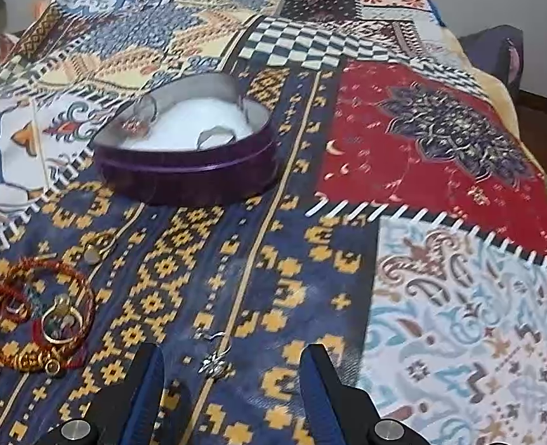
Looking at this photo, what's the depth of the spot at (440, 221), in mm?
180 mm
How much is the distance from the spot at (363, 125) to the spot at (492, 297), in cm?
13.6 cm
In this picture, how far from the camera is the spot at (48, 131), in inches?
9.8 in
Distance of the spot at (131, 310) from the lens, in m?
0.154 m
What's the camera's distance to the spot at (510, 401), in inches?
4.7 in
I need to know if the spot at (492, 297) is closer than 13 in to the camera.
Yes
